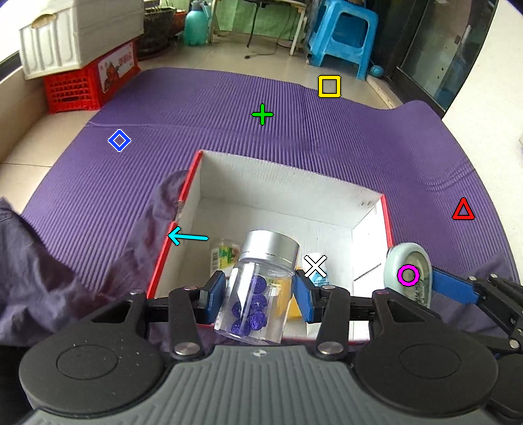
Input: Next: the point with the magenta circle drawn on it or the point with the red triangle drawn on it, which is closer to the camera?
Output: point with the magenta circle drawn on it
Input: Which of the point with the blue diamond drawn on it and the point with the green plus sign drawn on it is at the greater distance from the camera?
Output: point with the green plus sign drawn on it
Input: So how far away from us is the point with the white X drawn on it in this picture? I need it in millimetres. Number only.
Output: 331
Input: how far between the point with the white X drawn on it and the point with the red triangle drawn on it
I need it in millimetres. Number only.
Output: 510
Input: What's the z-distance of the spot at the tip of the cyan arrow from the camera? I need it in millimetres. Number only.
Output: 244
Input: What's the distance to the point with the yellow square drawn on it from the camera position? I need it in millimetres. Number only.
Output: 924
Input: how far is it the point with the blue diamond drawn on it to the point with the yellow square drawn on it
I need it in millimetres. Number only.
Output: 863
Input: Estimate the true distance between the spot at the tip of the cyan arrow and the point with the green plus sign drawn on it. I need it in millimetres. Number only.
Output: 501
